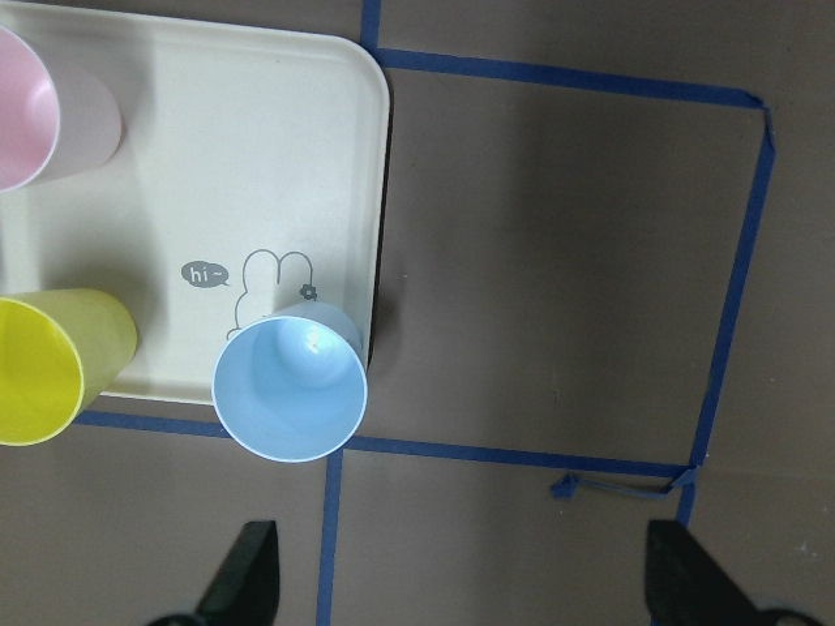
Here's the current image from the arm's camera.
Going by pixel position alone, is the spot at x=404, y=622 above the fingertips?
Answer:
No
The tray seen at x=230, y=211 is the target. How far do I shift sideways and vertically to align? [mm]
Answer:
Left: 127 mm and up: 96 mm
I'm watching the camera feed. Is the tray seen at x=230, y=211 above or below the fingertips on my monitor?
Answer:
Above
